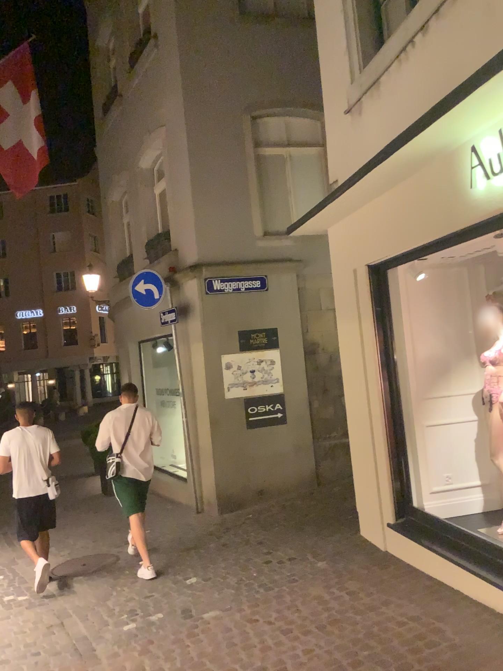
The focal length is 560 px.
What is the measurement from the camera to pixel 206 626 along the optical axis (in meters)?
3.89

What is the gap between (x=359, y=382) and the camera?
4996mm

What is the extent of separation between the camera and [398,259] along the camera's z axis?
13.9ft

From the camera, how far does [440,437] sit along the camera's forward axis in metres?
4.83

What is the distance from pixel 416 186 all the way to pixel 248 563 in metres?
3.49

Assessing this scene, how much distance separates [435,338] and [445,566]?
184cm

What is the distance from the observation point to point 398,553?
457cm

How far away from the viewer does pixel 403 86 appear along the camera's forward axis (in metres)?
4.06

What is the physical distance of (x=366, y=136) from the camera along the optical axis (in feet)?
15.3

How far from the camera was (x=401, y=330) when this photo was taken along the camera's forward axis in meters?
4.89

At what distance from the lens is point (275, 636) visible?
3611 mm

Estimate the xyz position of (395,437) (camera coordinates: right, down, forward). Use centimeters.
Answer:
(128, 97, 492)

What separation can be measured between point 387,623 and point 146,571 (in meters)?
2.33

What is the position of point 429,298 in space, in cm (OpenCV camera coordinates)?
(155, -25, 483)

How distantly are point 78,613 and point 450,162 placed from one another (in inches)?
168

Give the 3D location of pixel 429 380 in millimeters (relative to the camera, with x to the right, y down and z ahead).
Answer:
(1561, 452, 4855)

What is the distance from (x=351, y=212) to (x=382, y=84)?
101cm
